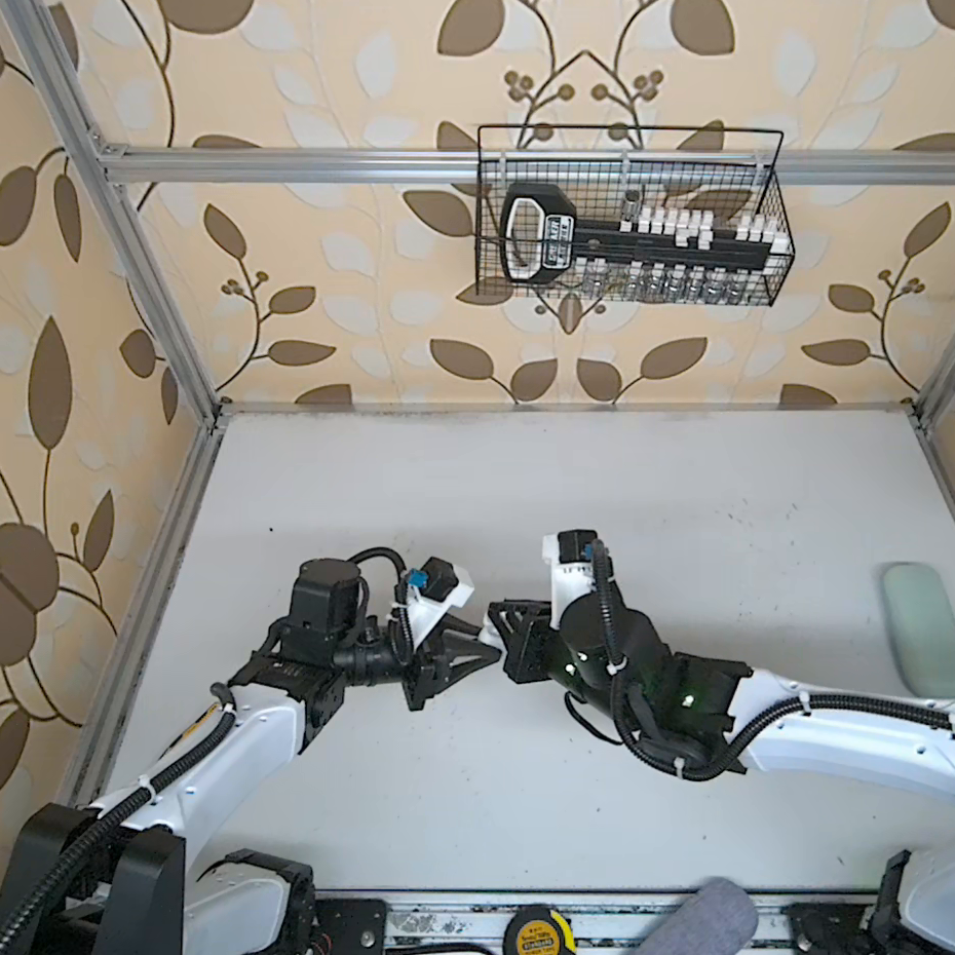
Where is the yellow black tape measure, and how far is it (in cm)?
(539, 945), 72.4 cm
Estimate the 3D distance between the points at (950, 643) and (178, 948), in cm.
88.2
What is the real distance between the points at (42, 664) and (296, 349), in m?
0.560
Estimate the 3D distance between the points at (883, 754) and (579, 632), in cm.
22.4
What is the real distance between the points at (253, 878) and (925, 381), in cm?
116.1
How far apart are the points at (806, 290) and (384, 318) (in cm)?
61.6
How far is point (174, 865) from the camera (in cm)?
42.5
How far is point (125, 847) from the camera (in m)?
0.450
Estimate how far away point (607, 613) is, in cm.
55.6
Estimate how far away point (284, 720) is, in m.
0.599
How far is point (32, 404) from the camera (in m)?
0.840
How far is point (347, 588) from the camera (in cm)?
69.0
